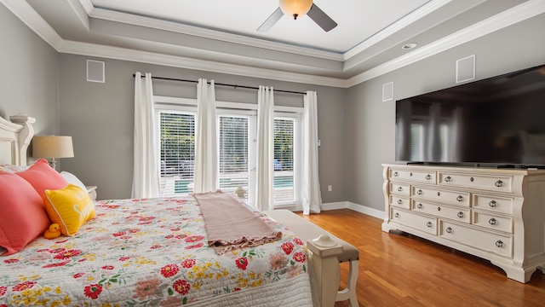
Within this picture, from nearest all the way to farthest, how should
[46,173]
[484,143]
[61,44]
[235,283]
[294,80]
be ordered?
[235,283], [46,173], [484,143], [61,44], [294,80]

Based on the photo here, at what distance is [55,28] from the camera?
302 centimetres

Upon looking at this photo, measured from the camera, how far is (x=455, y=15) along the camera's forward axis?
2.70m

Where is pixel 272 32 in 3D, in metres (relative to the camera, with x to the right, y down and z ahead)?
(0.01, -1.69, 3.62)

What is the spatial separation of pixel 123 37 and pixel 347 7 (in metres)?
2.76

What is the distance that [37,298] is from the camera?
3.03 feet

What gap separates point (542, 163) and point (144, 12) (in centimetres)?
441

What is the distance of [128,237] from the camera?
4.90 ft

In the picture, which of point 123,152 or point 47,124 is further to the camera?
point 123,152

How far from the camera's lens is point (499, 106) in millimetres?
2570

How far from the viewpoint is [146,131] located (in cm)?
367

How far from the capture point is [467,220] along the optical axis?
264cm

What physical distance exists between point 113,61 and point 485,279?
16.1 feet

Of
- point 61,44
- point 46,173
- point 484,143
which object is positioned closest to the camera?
point 46,173

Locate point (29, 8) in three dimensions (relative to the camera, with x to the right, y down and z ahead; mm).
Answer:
(-2404, -1436, 2559)

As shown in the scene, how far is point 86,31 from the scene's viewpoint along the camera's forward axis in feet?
10.2

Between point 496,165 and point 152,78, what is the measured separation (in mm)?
4434

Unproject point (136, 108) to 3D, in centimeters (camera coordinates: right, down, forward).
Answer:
(-190, -63, 362)

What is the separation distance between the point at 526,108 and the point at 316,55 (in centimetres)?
273

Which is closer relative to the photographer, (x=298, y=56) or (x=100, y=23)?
(x=100, y=23)

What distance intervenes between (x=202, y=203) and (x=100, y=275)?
1.29m

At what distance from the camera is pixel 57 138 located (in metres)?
2.71

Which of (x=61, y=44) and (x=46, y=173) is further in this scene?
(x=61, y=44)
